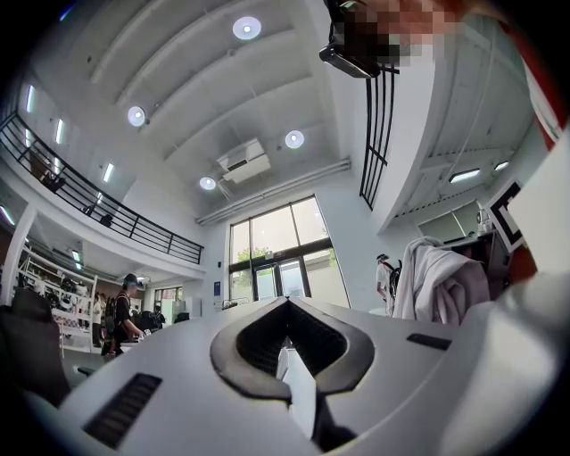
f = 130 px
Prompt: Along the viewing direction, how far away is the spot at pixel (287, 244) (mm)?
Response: 4300

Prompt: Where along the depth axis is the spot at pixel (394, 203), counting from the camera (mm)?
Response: 2089

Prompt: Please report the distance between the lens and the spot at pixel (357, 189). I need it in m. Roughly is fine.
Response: 4.04

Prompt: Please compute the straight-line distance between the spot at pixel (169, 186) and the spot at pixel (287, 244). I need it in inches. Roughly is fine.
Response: 202

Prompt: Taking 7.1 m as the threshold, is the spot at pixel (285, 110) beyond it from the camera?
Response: no

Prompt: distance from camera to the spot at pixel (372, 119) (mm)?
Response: 1846

